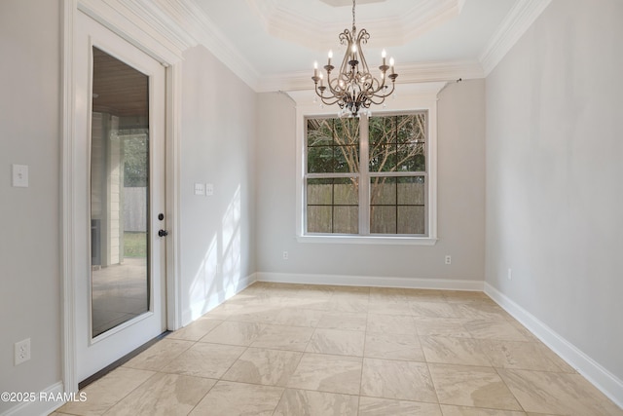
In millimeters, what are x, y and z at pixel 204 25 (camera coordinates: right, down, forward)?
(-1044, -1783, 3213)

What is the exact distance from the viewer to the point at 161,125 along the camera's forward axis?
2861 mm

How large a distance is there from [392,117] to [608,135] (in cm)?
283

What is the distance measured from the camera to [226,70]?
3.85 m

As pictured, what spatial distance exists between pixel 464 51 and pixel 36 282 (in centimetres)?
458

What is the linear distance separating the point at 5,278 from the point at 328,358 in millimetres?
1991

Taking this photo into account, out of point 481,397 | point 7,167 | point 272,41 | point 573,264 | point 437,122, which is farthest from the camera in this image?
point 437,122

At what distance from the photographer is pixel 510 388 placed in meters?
2.05

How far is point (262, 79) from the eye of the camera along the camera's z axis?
471 cm

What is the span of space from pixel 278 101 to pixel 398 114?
1.72m

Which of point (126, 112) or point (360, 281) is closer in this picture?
point (126, 112)

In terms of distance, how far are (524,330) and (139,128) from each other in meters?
3.77

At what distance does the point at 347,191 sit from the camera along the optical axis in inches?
187

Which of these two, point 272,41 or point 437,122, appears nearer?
point 272,41

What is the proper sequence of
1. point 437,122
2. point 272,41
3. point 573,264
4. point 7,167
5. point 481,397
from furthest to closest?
point 437,122
point 272,41
point 573,264
point 481,397
point 7,167

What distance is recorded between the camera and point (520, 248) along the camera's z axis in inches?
128

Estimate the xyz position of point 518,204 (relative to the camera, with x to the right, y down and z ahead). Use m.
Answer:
(2.07, -0.04, 3.29)

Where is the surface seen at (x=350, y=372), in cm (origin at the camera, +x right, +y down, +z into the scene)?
(27, 112, 224)

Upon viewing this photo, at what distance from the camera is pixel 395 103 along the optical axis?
14.7ft

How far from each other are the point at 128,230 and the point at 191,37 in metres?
1.88

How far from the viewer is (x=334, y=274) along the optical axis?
467 cm

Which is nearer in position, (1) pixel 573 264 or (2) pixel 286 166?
(1) pixel 573 264

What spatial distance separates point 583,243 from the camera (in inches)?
88.2
